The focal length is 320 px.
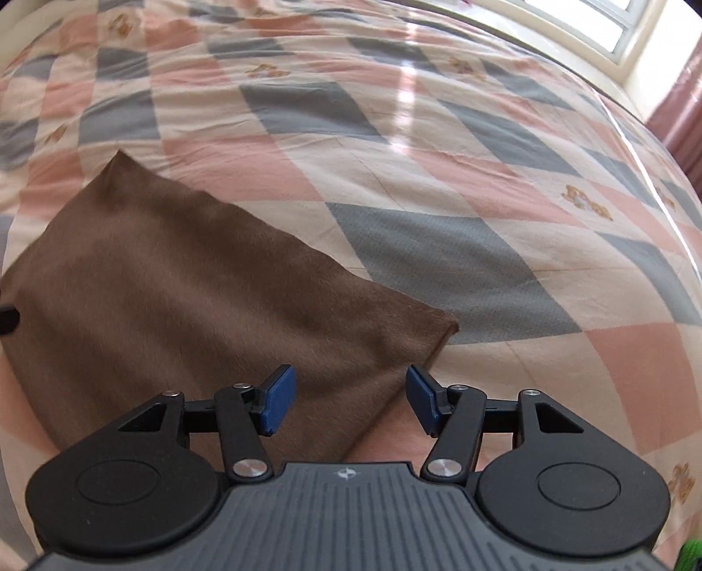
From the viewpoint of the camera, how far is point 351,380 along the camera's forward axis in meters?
0.209

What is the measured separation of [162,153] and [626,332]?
1.721ft

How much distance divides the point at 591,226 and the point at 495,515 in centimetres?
37.3

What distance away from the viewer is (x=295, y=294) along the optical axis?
0.233m

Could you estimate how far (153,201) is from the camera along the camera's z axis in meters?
0.268

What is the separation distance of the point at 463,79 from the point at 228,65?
0.414 m

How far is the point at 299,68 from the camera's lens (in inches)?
16.44

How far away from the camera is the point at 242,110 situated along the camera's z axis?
36.2 cm

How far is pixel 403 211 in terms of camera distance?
28.6 cm

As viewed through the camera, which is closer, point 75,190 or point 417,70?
point 75,190

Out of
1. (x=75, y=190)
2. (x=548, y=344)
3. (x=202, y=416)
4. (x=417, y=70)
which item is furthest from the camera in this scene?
(x=417, y=70)

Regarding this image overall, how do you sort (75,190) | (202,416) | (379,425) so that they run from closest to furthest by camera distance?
1. (202,416)
2. (379,425)
3. (75,190)

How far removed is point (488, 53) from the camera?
54.0 centimetres

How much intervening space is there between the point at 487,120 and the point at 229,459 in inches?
20.05

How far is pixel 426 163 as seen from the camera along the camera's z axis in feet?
1.100

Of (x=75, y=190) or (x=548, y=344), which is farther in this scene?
(x=75, y=190)

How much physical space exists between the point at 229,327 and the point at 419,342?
0.131m

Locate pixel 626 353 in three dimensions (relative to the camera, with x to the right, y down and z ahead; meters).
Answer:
(0.247, 0.049, 0.211)

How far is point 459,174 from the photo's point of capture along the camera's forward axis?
329mm

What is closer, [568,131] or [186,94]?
[186,94]

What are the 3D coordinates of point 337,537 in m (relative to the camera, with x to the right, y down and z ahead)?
(-0.001, 0.036, 0.040)

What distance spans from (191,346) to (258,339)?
0.157 ft

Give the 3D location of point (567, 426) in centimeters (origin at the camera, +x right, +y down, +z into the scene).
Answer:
(6.1, 3.5, 7.2)
